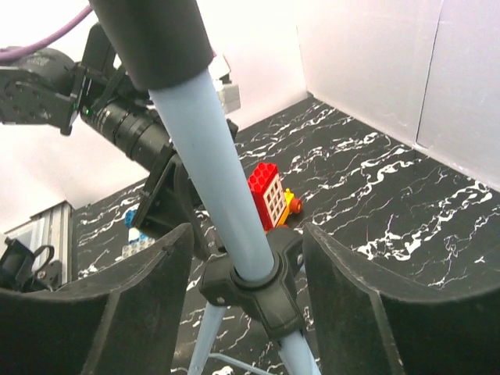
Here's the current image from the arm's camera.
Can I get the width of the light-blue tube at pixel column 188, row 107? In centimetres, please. 2.0 cm.
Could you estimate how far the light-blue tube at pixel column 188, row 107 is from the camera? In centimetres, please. 10.1 cm.
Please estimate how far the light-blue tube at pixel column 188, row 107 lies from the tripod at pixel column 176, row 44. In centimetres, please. 1.9 cm.
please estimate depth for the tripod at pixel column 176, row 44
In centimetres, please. 9.1 cm.
